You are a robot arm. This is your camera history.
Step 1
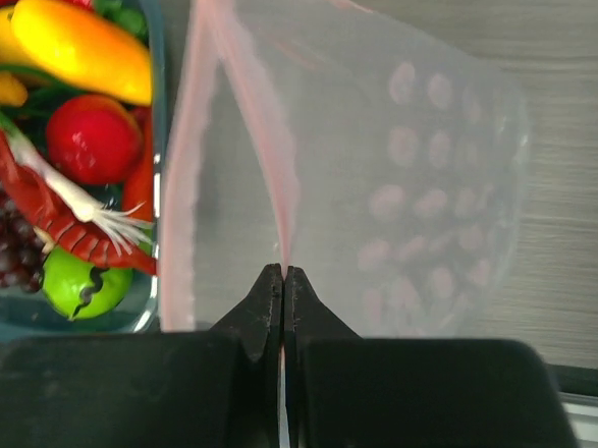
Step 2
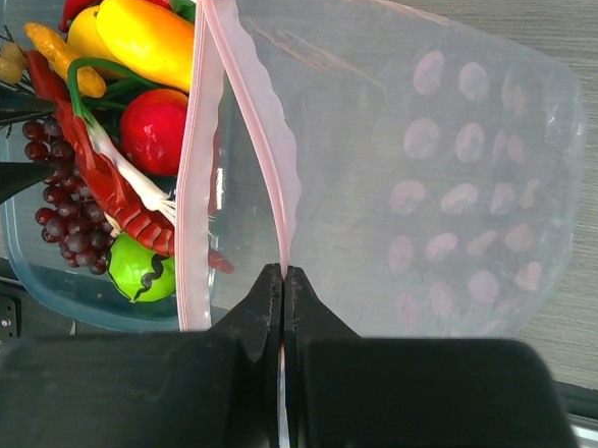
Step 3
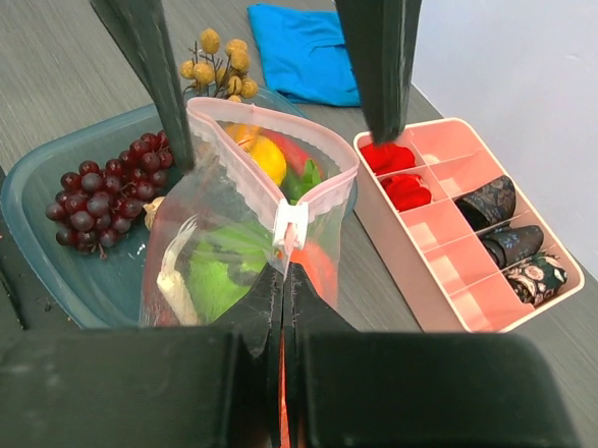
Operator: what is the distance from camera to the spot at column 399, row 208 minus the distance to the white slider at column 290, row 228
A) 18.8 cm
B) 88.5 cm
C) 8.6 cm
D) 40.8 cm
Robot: D) 40.8 cm
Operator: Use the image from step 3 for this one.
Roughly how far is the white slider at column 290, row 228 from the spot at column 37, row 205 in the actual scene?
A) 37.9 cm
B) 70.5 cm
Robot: A) 37.9 cm
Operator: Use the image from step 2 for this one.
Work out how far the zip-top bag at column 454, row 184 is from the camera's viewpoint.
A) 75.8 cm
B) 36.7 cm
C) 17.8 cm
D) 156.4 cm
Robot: B) 36.7 cm
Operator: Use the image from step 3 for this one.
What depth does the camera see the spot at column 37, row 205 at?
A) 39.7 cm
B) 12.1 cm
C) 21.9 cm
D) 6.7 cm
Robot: A) 39.7 cm
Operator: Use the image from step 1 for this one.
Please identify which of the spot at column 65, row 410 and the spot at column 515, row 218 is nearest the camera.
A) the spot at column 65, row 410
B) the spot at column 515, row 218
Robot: A) the spot at column 65, row 410
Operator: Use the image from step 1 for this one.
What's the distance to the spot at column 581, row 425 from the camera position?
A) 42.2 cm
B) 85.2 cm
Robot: A) 42.2 cm
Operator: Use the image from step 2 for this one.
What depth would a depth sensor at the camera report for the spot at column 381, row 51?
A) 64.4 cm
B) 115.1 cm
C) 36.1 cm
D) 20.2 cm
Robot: C) 36.1 cm
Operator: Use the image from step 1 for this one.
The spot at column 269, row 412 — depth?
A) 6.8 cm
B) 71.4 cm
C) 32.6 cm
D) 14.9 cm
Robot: A) 6.8 cm
